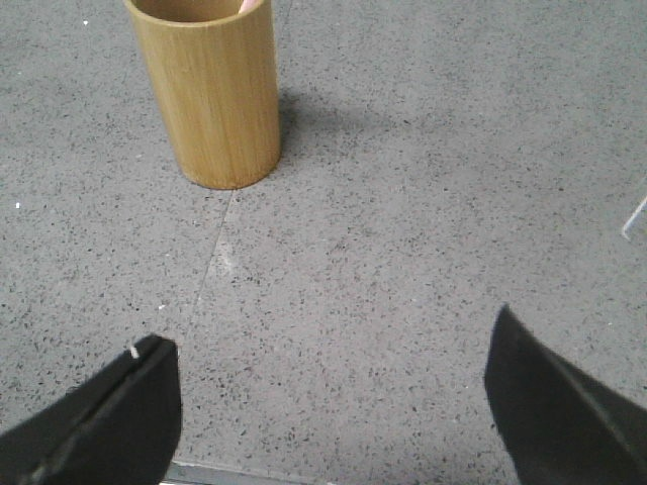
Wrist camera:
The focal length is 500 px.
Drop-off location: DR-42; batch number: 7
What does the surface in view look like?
Grey and speckled
How far off is the holder near x=221, y=111 from whoever took this picture in cm?
Roughly 31 centimetres.
Checking: how far is the point at x=399, y=186 from my camera right now in cm?
Approximately 37 centimetres.
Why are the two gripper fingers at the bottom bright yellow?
The gripper fingers are black, not bright yellow.
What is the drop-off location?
The drop-off location is DR-42.
Estimate the real-world distance between the point at x=128, y=195 and the holder near x=221, y=111. Measure in cm.
About 11 centimetres.
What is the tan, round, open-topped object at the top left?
A wooden cup
